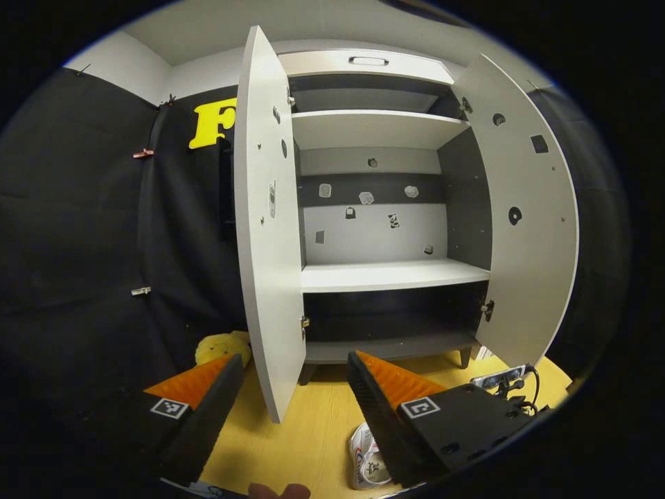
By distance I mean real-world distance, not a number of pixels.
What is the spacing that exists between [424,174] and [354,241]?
1.197ft

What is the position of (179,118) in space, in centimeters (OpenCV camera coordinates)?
(-75.5, -79.6, 75.6)

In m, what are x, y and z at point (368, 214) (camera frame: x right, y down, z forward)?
(0.118, -0.128, 0.708)

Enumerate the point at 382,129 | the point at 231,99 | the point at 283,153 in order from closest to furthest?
the point at 283,153
the point at 382,129
the point at 231,99

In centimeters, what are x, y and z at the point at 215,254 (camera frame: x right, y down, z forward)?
(-49.6, 2.2, 84.6)

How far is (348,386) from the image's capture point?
1.595ft

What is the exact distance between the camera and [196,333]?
846 millimetres

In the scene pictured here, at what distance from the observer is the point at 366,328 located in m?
0.594

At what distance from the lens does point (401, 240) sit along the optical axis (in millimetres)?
721

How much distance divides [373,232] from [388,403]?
2.167 ft

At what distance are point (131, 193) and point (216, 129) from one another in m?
0.522

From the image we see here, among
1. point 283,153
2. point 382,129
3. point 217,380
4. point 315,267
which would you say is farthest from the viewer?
point 315,267

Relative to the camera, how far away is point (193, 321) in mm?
840

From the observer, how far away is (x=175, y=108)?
0.744 m

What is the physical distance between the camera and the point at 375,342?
1.696 ft

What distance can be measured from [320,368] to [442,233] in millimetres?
636

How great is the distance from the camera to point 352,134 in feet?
1.868

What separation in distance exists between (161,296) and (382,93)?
125.9cm

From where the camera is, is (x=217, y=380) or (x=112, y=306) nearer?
(x=217, y=380)

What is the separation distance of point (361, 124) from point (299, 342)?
60.7 cm

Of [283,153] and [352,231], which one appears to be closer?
[283,153]

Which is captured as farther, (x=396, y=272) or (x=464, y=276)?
(x=396, y=272)

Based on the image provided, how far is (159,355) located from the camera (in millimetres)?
687
